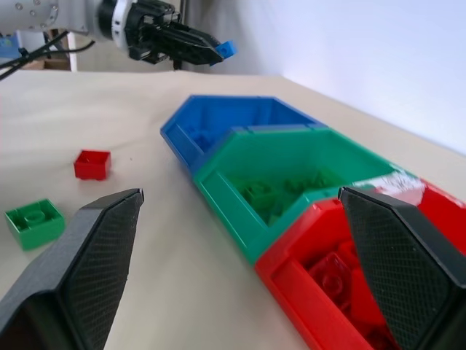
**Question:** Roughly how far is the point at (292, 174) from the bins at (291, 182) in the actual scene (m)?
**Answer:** Approximately 0.010 m

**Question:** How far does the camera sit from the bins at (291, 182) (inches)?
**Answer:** Approximately 13.5 in

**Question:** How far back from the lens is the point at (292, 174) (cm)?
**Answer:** Approximately 34.5 cm

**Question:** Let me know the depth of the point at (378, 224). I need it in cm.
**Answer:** Approximately 7.9 cm

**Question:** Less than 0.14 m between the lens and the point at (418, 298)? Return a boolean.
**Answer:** True

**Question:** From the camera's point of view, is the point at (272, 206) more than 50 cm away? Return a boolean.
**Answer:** False

